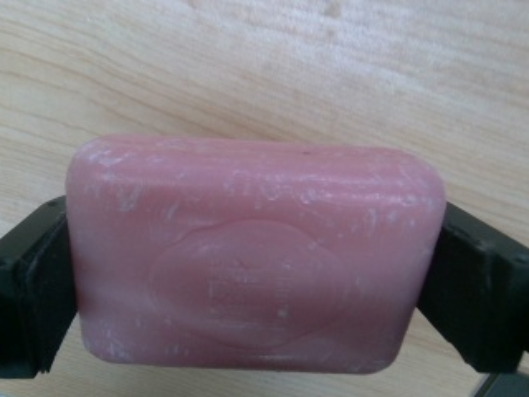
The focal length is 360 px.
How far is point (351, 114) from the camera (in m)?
0.119
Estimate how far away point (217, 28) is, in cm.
11.4
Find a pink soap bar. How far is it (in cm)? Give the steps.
Location: (252, 243)
Edge pixels: (72, 246), (429, 263)
Size in pixels = sqrt((429 - 72)^2 + (263 - 246)^2) = 357 px
True size: about 7.4 cm
Distance = focal length * true size / size in pixels = 360 * 7.4 / 357 = 7.5 cm
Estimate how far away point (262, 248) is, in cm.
7.0
